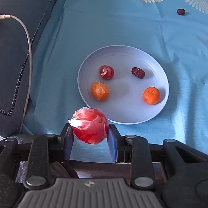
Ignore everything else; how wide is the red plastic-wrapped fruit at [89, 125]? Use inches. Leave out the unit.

1.1

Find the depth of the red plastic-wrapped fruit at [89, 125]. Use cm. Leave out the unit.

13.9

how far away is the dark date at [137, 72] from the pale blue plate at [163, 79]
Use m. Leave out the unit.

0.060

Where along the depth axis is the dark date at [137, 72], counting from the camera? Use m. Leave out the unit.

0.399

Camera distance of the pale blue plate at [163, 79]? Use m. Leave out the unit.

0.390

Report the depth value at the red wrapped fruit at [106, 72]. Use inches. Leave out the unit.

15.2

